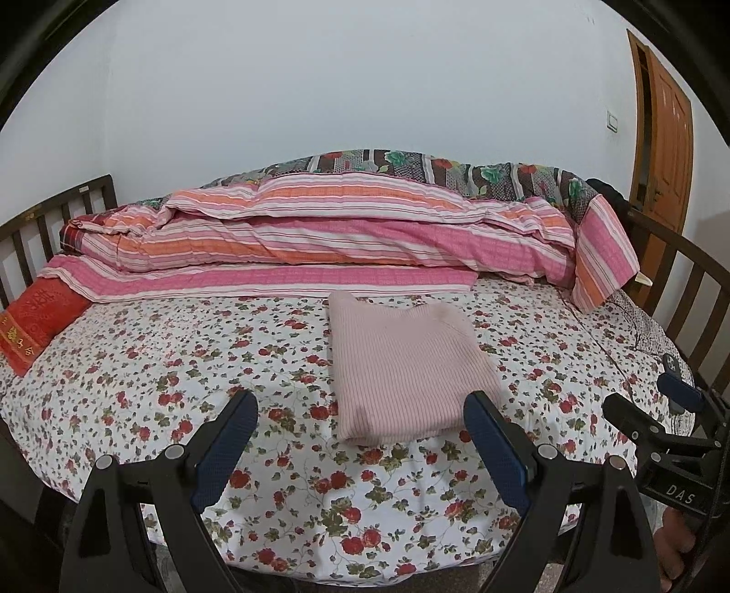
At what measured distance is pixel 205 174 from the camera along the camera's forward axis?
0.78 meters

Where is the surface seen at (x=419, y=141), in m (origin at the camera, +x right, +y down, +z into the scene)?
(0.175, -0.517, 0.699)

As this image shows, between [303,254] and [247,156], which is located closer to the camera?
[303,254]

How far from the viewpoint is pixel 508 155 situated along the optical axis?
0.70 meters

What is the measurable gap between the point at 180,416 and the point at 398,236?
21.11 inches

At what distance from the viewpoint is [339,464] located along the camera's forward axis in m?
0.27

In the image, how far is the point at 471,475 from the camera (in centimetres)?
26.1

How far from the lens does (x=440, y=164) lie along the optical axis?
0.68 m

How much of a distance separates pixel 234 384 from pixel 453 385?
0.30 m

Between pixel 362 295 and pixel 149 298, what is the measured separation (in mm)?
514

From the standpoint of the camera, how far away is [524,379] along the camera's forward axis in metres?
0.36

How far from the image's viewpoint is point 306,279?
1.971ft

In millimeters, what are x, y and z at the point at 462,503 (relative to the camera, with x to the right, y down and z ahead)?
(112, 205, 244)

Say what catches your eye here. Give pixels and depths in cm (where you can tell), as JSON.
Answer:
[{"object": "floral bedsheet", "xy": [182, 366], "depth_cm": 37.1}, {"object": "wooden door", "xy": [666, 128]}, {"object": "pale pink ribbed garment", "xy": [403, 366], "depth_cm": 38.4}, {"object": "red pillow", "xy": [33, 329]}]

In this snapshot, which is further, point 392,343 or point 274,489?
point 392,343

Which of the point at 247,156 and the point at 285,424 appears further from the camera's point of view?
the point at 247,156

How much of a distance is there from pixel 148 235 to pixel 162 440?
0.59 metres

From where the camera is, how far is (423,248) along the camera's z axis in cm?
61.1
